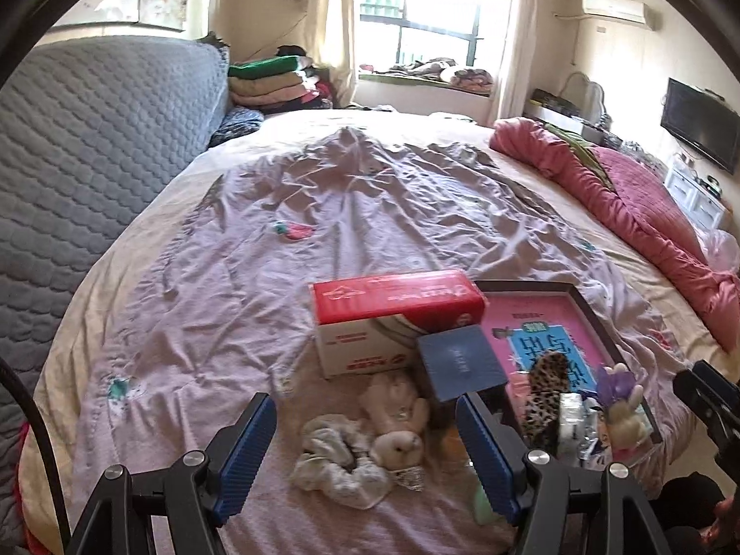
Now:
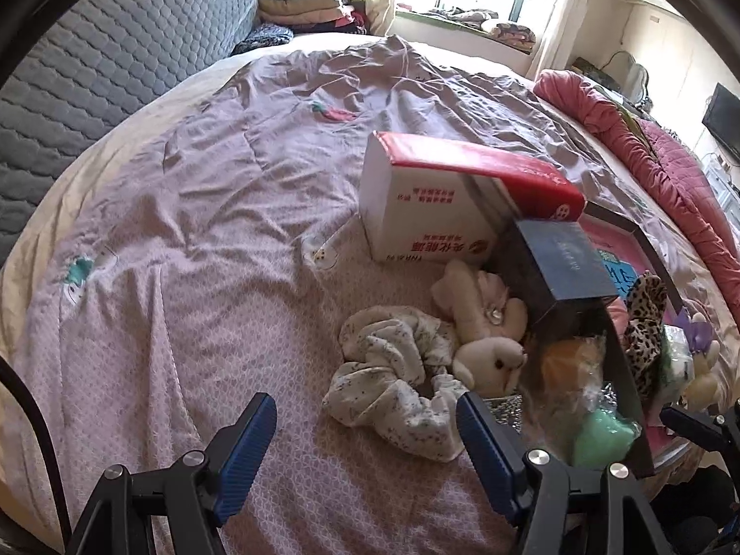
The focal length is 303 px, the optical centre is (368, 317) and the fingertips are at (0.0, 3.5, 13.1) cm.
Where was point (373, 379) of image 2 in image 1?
[316, 464]
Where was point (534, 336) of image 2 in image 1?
[437, 422]
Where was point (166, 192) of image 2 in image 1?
[173, 329]
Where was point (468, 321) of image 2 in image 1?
[380, 421]
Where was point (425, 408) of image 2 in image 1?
[345, 479]
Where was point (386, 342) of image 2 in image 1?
[322, 442]
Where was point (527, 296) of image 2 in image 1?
[428, 396]
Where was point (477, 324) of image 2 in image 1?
[386, 424]
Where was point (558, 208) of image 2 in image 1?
[459, 318]
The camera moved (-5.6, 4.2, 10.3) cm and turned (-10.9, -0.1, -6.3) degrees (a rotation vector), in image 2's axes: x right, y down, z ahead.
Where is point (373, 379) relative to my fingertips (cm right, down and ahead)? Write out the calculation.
Match in image 1: (316, 464)
Lens distortion: too large to triangulate
Depth by eye ≈ 14.5 cm
Right of the camera = (x − centre x) × depth ÷ focal length = (373 − 368) × 14.5 ÷ 303 = 0.2 cm
Down from the camera = (y − centre y) × depth ÷ focal length = (379 − 317) × 14.5 ÷ 303 = 3.0 cm
Offset = (right, down, depth) − fingertips = (0.2, 3.0, 14.5) − (0.0, 3.5, 13.1) = (0.2, -0.5, 1.4) cm
Is that point where the fingertips would close? no
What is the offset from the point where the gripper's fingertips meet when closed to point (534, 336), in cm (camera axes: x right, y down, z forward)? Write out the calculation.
Match in image 1: (437, 422)
Lens distortion: too large to triangulate
Depth by eye ≈ 18.7 cm
Right of the camera ≈ 11.4 cm
Down from the camera ≈ 1.4 cm
Offset = (right, down, depth) − fingertips = (11.4, 1.4, 18.7) − (0.0, 3.5, 13.1) = (11.4, -2.1, 5.6) cm
Is that point where the fingertips would close? no
